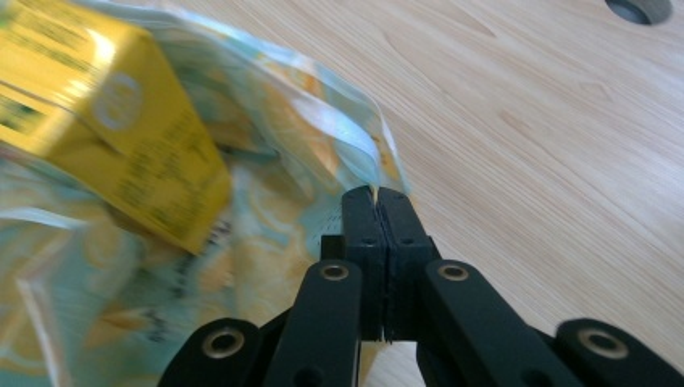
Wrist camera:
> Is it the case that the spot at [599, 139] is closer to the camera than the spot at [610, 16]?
yes
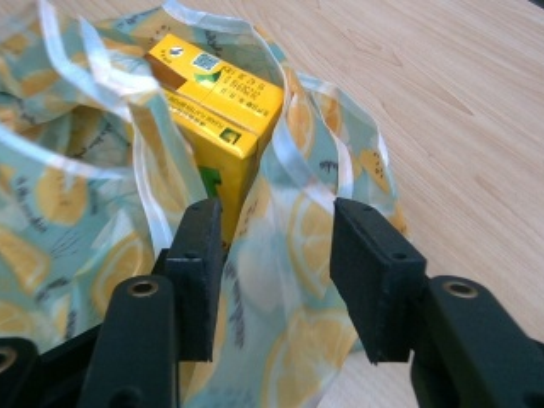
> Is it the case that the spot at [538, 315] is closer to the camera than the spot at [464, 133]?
yes
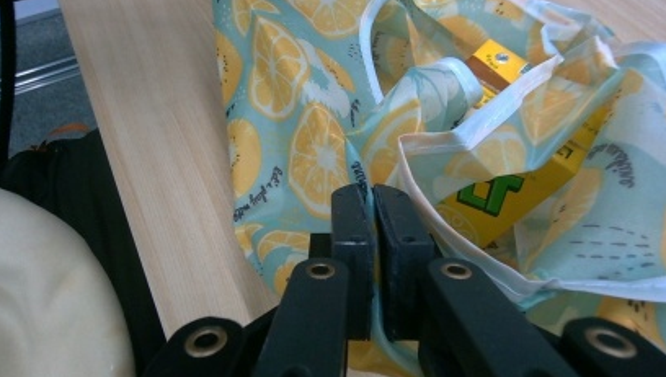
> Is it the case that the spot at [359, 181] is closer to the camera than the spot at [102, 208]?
yes
